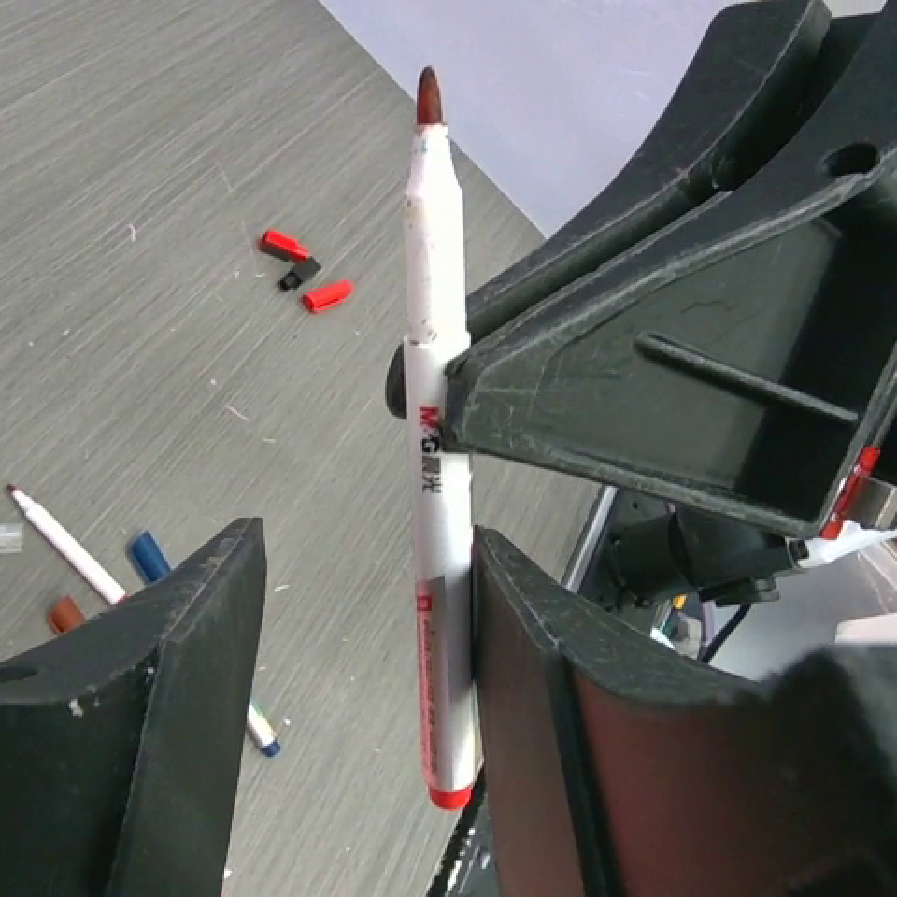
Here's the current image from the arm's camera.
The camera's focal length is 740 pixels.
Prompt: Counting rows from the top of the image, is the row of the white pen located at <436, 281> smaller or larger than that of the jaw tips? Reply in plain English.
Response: The row number is smaller for the white pen located at <436, 281>.

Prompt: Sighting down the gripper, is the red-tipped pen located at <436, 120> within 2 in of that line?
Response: No

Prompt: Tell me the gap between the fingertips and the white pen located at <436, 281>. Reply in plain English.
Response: The gap from the gripper tips to the white pen located at <436, 281> is around 6.1 cm.

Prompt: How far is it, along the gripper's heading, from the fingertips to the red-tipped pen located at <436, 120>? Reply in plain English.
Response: The forward distance from the fingertips along the approach axis to the red-tipped pen located at <436, 120> is 3.2 cm.

